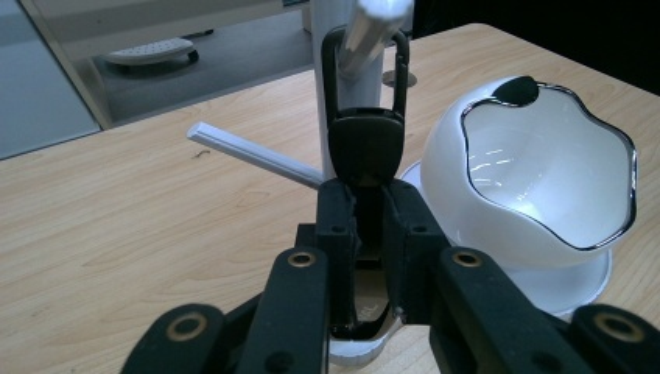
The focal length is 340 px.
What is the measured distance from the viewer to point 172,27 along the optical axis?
1.226 metres

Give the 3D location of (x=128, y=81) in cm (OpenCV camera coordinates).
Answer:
(-97.0, -50.6, 161.1)

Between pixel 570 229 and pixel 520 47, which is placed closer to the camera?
pixel 570 229

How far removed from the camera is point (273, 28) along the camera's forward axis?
2.007 meters

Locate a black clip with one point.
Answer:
(366, 141)

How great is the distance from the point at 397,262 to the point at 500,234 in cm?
13.7

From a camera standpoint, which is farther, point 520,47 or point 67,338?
point 520,47

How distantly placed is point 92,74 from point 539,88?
170.7 cm

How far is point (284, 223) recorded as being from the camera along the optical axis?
0.292 meters

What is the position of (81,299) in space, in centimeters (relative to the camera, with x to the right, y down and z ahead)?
(-18.3, 8.3, 24.6)

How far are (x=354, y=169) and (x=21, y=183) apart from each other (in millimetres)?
385

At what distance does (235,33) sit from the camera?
1.971 meters

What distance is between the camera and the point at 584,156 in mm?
244

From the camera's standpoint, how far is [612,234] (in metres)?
0.194

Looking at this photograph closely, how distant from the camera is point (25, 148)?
3.818 feet

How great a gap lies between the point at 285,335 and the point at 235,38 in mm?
2136

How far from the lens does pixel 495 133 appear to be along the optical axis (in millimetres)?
265

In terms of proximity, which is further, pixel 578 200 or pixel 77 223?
pixel 77 223
